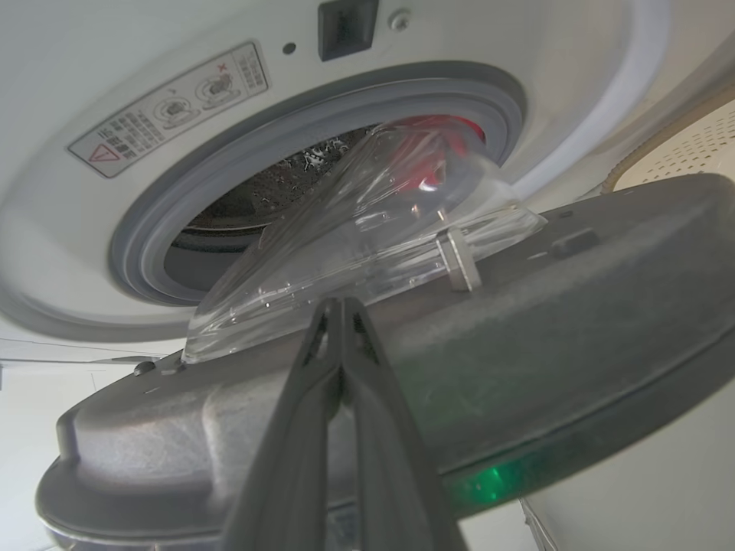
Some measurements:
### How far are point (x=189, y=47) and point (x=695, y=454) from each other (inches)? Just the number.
29.5

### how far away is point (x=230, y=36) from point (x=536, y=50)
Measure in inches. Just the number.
6.3

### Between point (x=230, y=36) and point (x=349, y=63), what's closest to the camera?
point (x=230, y=36)

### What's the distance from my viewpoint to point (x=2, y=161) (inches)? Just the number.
5.6

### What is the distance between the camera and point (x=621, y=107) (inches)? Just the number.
11.2

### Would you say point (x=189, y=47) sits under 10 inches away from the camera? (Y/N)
Y

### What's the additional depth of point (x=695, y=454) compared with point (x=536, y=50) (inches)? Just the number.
13.1

